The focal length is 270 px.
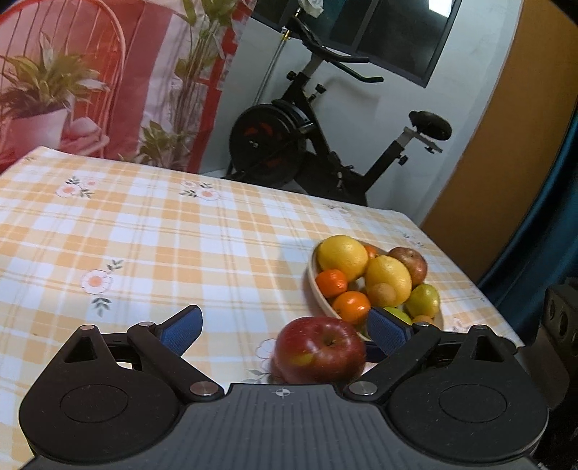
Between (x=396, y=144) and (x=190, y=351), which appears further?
(x=396, y=144)

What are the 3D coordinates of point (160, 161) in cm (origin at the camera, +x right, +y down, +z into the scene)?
(-39.6, -27.2, 78.4)

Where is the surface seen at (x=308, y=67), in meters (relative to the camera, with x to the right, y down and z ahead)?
(0.125, -0.868, 1.111)

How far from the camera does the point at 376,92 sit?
4.064ft

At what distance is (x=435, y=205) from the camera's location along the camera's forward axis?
0.82 meters

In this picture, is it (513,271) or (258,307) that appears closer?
(258,307)

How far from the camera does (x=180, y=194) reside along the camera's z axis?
365 mm

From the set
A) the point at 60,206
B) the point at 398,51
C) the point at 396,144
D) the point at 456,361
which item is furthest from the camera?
the point at 398,51

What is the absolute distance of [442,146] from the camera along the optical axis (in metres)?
1.17

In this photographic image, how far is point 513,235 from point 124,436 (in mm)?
1053

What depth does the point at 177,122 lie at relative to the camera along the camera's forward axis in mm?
757

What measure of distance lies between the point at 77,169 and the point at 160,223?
7.82 inches

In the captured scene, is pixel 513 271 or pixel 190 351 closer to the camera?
pixel 190 351

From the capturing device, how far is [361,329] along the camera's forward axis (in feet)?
0.83

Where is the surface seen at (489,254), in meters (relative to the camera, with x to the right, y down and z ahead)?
(0.733, 0.035, 0.754)

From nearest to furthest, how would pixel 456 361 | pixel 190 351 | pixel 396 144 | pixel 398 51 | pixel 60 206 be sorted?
1. pixel 456 361
2. pixel 190 351
3. pixel 60 206
4. pixel 396 144
5. pixel 398 51

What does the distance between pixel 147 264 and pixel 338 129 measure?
1424mm

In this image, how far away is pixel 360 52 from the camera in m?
1.28

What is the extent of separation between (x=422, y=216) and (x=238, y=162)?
1.07 meters

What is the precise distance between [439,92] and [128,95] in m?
1.39

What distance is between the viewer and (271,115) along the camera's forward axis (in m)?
1.27

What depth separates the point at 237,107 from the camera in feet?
4.72

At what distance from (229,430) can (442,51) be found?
164.8 centimetres
